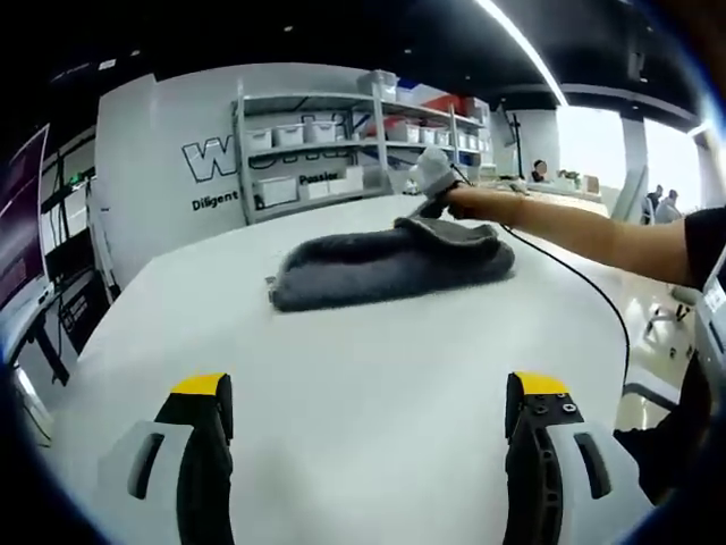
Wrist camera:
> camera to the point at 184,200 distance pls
75.4 inches
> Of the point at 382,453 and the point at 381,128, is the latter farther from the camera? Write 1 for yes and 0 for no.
1
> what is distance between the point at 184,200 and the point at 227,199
20.2 inches
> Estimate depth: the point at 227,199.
88.0 inches
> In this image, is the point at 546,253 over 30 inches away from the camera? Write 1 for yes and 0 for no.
0
